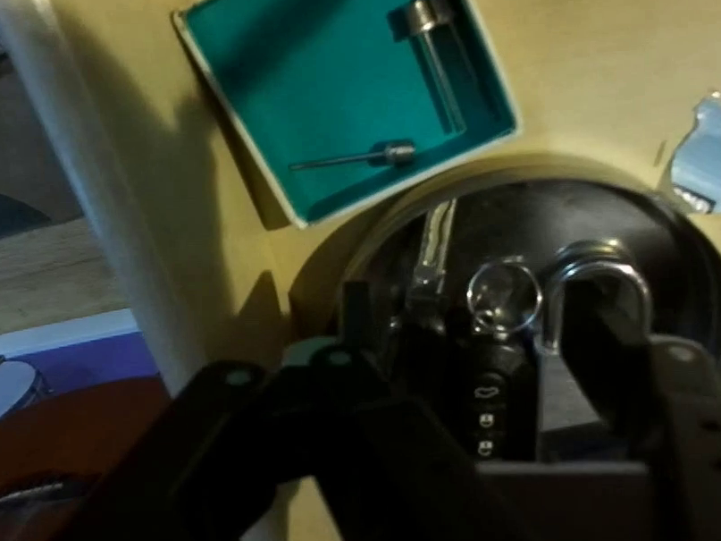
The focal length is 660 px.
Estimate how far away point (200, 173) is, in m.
0.170
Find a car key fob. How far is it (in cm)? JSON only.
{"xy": [489, 399], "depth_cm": 20.3}
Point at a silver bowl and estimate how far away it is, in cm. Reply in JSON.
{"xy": [532, 211], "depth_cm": 19.7}
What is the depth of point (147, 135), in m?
0.147
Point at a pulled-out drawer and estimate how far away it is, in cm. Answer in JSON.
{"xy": [631, 29], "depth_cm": 17.7}
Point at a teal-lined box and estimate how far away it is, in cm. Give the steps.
Location: (310, 84)
Edges: (233, 120), (468, 6)
Size in pixels = √((468 - 233)² + (120 - 6)²) = 261 px
Real size ≈ 7.0 cm
Depth = focal length × real size / size in pixels = 660 × 7.0 / 261 = 17.7 cm
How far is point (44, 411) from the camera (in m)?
0.768
